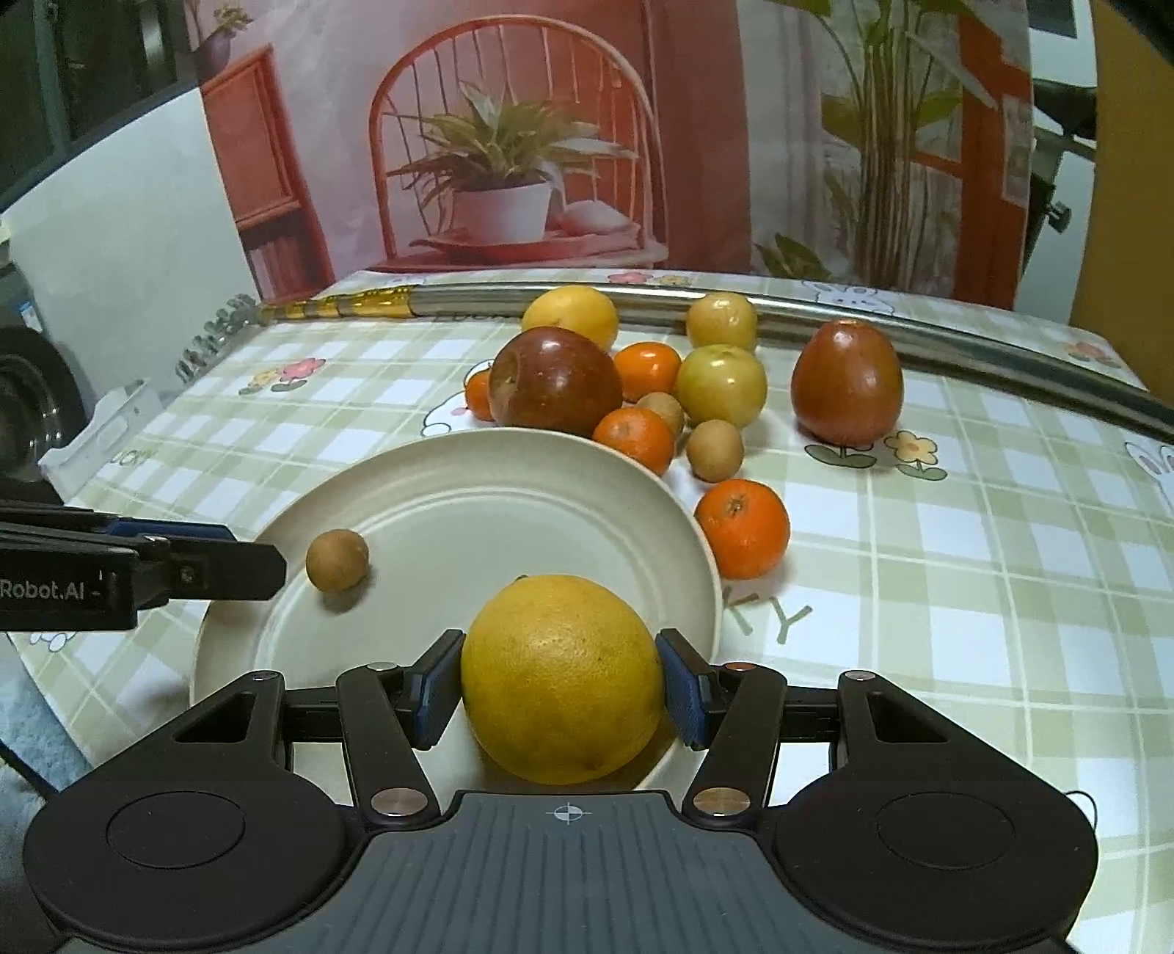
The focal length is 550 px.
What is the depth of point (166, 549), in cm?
13.7
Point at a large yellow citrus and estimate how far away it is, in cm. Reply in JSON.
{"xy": [563, 678], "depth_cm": 10.9}
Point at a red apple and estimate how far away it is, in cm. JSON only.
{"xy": [555, 382], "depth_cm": 25.1}
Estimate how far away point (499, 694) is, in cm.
11.1
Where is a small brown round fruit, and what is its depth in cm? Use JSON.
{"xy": [336, 559], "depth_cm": 20.9}
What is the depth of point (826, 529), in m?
0.222
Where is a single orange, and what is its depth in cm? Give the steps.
Position in the image: (742, 528)
Endpoints: (726, 480), (767, 573)
Size in the image = √((767 - 726)² + (573 - 480)²) = 102 px
True size ≈ 3.9 cm
Depth = focal length × true size / size in the image = 550 × 3.9 / 102 = 21.0 cm
